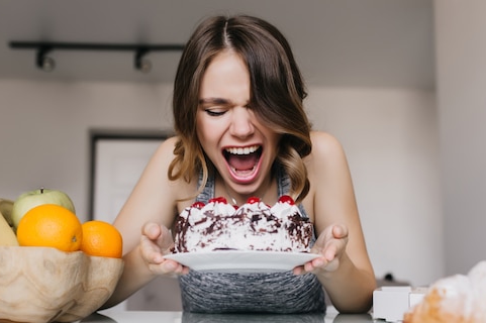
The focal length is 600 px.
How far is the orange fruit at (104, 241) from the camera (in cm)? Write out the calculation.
Edge pixels: (81, 242), (122, 242)
Physical size ≈ 6.4 cm
Size in pixels = 122 - 81 = 41 px
Distance from the camera = focal length · physical size / size in pixels = 600 · 6.4 / 41 = 93.7 cm
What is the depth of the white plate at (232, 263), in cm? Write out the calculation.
Edge pixels: (164, 257), (319, 257)
Physical size ≈ 21.7 cm
Size in pixels = 319 - 164 = 155 px
Distance from the camera = focal length · physical size / size in pixels = 600 · 21.7 / 155 = 84.0 cm
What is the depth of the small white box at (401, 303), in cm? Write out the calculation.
Edge pixels: (373, 295), (424, 295)
Physical size ≈ 7.9 cm
Size in pixels = 424 - 373 = 51 px
Distance from the camera = focal length · physical size / size in pixels = 600 · 7.9 / 51 = 92.9 cm
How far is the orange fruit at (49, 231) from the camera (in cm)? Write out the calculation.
Edge pixels: (16, 229), (82, 229)
Physical size ≈ 8.9 cm
Size in pixels = 82 - 16 = 66 px
Distance from the camera = focal length · physical size / size in pixels = 600 · 8.9 / 66 = 80.9 cm
